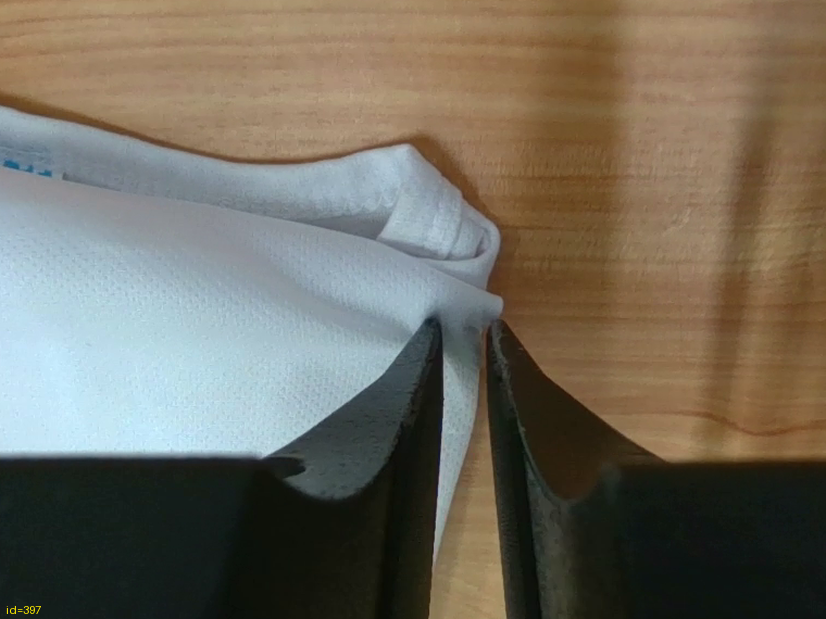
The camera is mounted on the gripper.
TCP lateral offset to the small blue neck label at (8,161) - Left by 0.102m
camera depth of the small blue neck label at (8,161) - 0.154m
